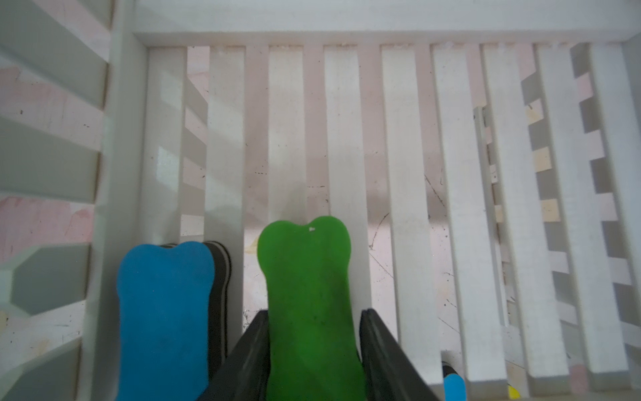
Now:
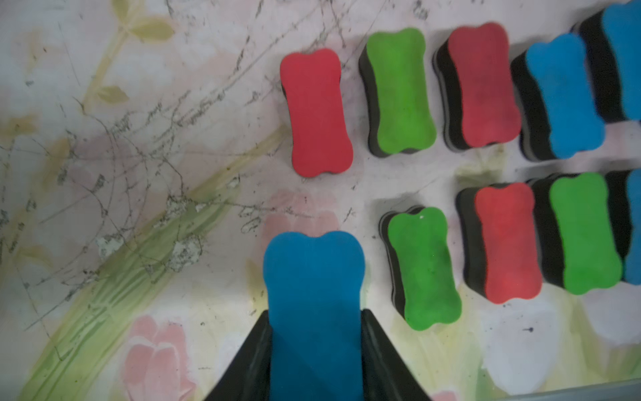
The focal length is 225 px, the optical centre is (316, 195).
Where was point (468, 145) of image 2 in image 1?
out of view
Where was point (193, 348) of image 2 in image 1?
out of view
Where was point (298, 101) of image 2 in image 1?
out of view
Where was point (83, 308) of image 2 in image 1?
out of view
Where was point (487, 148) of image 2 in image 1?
out of view
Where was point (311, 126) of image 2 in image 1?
out of view
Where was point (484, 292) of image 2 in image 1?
out of view
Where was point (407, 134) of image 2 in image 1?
out of view
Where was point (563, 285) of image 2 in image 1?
out of view
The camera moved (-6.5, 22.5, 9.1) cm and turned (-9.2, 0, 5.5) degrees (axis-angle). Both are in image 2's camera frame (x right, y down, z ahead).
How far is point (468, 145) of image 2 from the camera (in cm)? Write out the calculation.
Same point in image 1: out of view, so can't triangulate
Estimated depth: about 14.5 cm
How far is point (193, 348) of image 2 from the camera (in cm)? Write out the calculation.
Same point in image 1: out of view, so can't triangulate
Estimated depth: about 15.9 cm
